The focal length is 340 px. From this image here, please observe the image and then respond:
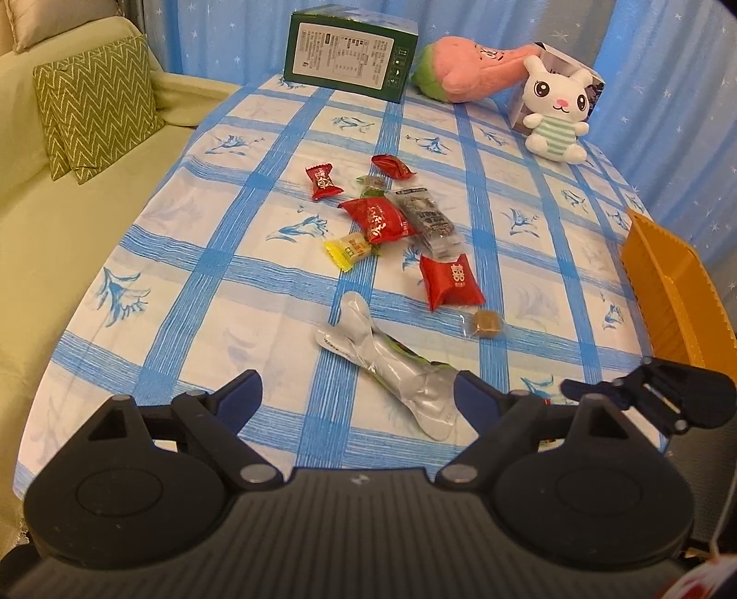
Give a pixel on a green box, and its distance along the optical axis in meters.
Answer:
[350,60], 0.460 meters

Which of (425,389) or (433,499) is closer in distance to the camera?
(433,499)

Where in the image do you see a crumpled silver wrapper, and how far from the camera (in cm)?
[396,364], 21.7 cm

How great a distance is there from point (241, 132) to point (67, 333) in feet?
1.00

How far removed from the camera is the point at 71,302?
54.2 cm

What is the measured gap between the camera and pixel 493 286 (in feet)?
1.00

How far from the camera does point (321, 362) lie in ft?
0.76

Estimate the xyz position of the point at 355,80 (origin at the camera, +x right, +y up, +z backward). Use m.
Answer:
(-0.006, 0.342, -0.486)

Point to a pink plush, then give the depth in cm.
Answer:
[465,69], 48.2 cm

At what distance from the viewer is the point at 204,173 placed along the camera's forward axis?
0.32 m

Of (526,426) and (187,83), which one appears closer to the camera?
(526,426)

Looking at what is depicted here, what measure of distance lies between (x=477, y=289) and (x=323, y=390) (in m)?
0.16

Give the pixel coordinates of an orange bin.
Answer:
(668,286)

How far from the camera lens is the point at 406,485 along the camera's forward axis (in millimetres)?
57

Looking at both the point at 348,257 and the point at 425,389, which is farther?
the point at 348,257

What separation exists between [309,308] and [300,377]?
5.5 cm

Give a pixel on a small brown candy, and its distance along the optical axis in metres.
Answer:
(484, 323), 0.264 metres

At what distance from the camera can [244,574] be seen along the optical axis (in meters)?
0.04

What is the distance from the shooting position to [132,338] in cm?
20.7

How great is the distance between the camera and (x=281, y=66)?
0.54 metres

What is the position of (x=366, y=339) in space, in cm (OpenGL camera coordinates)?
(0.5, -3.2, -22.5)

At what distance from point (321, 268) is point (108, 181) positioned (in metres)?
0.89

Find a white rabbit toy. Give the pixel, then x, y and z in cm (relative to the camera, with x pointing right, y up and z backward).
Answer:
[558, 111], at (33.0, 29.9, -44.4)
